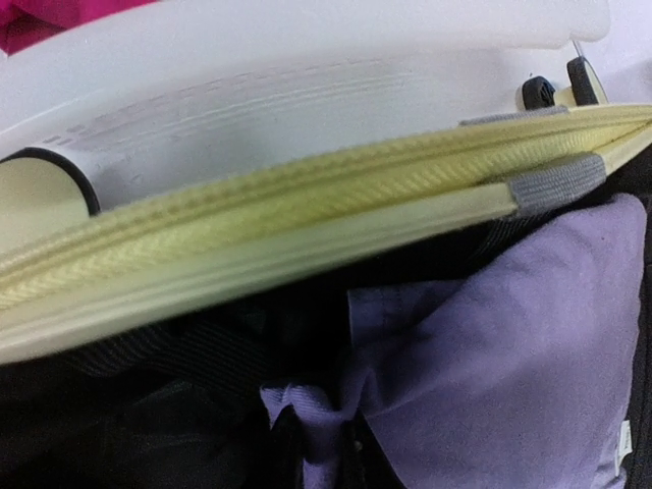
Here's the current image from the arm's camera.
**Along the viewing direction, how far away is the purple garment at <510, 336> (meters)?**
roughly 0.112 metres

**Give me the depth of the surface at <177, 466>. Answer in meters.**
roughly 0.121 metres

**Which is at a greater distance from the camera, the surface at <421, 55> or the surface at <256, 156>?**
the surface at <421, 55>

